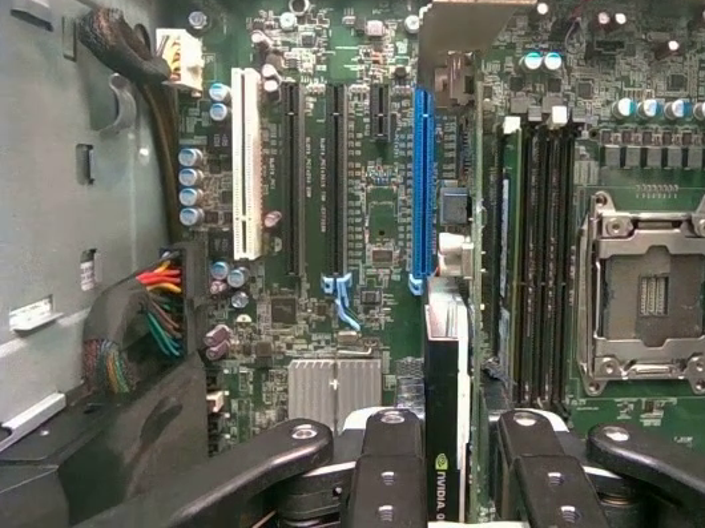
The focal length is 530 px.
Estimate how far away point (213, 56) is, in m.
0.243
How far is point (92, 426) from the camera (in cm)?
15.9
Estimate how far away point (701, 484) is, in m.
0.085
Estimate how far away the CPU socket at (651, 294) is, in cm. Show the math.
Physical size: about 8.3 cm
Edge pixels: (651, 213), (651, 379)
Apparent size = 379 - 213 = 166 px
Distance = focal length * physical size / apparent size = 530 * 8.3 / 166 = 26.5 cm
